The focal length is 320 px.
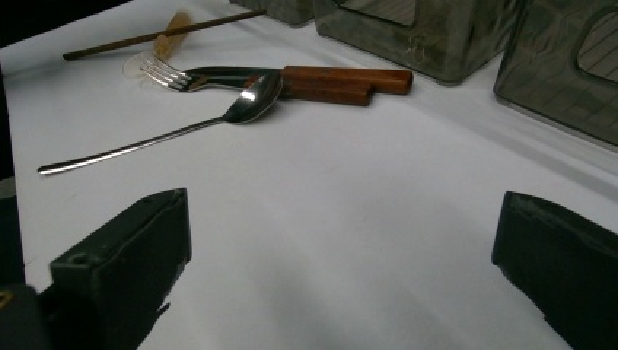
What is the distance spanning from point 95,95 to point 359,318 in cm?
30.5

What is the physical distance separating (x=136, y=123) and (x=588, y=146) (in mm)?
291

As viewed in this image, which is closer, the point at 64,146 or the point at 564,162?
the point at 564,162

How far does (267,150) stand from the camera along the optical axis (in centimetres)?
19.9

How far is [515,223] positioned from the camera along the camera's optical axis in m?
0.075

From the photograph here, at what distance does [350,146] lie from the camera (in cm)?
18.8

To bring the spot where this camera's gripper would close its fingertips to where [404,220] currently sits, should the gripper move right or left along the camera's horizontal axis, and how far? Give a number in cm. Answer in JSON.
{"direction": "right", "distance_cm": 3.6}

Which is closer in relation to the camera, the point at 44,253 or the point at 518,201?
the point at 518,201

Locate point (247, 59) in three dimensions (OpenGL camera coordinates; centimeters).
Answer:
(-5.6, 10.5, -28.6)

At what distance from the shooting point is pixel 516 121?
7.06 inches

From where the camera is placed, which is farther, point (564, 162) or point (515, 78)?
point (515, 78)

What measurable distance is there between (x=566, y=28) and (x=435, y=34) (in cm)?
6.8

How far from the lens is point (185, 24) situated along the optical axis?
13.70 inches

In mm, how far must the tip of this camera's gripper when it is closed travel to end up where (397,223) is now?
52

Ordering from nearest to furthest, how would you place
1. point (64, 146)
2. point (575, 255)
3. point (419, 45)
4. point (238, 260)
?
point (575, 255)
point (238, 260)
point (419, 45)
point (64, 146)

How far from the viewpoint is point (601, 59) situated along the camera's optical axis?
0.460 feet

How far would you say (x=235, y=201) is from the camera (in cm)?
17.5

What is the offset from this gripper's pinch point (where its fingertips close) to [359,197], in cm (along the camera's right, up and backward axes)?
(1.7, -0.5, -5.0)

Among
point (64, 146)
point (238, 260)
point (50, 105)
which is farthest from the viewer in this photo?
point (50, 105)

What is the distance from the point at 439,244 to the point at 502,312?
3.3cm

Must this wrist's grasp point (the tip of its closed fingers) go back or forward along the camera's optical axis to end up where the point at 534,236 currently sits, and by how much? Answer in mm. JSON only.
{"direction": "back", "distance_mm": 42}

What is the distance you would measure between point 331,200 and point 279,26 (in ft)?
0.753

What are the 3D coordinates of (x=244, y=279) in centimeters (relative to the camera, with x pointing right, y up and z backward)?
(-2.9, -4.7, -14.3)

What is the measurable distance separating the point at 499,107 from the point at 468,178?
2.48 inches

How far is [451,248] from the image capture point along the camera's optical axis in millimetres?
136

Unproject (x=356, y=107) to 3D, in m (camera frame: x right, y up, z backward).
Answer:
(0.032, 0.046, -0.213)

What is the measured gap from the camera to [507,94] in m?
0.185
